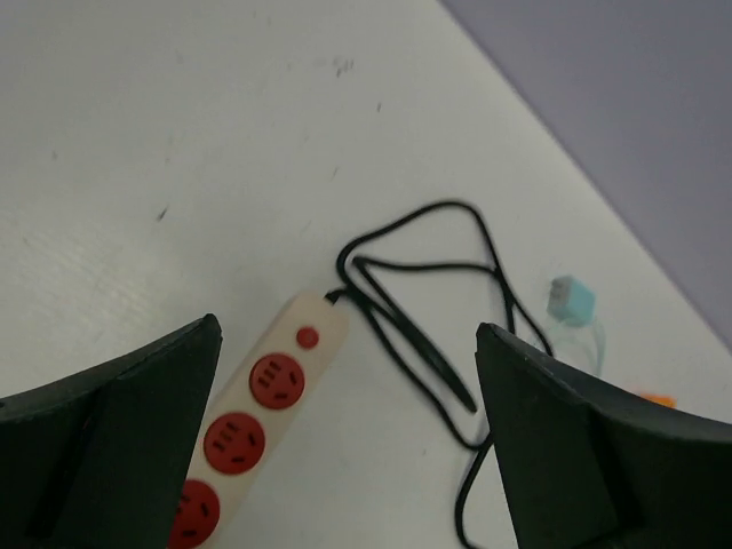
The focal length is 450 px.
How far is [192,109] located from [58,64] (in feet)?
0.27

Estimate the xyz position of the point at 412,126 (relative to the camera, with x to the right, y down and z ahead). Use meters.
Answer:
(0.047, -0.147, 0.436)

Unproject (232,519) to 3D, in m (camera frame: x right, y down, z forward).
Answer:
(-0.086, 0.159, 0.290)

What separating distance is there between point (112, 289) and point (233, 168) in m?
0.12

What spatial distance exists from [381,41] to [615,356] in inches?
17.89

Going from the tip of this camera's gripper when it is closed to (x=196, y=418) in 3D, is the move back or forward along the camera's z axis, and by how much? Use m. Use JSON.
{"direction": "back", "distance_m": 0.020}

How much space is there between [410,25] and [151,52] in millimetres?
263

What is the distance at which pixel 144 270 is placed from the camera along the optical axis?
290 millimetres

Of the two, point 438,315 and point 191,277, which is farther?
point 438,315

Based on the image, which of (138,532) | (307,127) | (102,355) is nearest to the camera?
(138,532)

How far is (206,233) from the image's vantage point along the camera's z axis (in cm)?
31.5

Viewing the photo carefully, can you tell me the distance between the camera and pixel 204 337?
13.4 centimetres

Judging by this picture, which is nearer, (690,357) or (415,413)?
(415,413)

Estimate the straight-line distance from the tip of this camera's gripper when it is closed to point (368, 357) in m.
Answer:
0.22

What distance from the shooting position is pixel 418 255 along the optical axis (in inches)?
16.15

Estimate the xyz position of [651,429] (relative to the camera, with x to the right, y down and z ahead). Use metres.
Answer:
(0.043, 0.023, 0.066)

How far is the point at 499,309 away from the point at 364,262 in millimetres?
164

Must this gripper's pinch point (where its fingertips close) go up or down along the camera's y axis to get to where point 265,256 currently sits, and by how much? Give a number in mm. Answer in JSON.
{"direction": "up", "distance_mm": 33}

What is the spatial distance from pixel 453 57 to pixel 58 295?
1.425 feet

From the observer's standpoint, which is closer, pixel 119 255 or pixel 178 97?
pixel 119 255

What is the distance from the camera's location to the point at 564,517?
3.28 inches

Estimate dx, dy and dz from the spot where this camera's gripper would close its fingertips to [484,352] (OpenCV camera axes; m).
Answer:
(0.043, 0.006, -0.012)

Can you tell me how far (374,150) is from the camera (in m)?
0.41

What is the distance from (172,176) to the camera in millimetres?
310

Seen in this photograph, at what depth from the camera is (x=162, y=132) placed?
0.31 metres

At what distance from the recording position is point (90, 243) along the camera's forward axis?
27.7cm

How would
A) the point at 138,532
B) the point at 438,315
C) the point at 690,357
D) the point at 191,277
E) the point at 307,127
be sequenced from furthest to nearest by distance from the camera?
the point at 690,357
the point at 438,315
the point at 307,127
the point at 191,277
the point at 138,532
